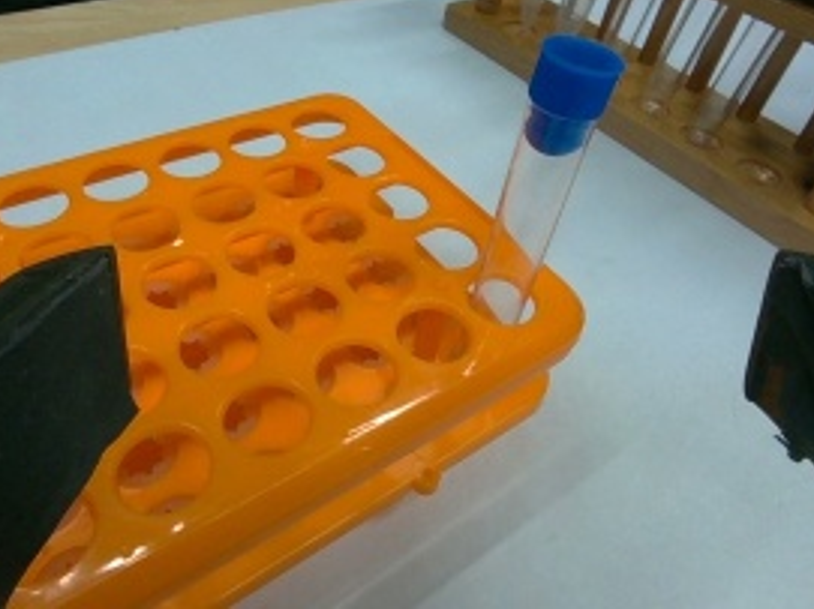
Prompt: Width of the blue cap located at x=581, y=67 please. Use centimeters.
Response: 1.4 centimeters

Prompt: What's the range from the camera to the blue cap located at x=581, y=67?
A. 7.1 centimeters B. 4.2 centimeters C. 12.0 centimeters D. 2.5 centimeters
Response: C

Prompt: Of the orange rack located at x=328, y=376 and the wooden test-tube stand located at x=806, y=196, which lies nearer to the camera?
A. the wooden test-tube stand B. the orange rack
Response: B

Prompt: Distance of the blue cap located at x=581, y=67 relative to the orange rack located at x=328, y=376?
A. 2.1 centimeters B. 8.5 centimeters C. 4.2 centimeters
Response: B

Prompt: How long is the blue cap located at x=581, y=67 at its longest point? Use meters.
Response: 0.023 meters

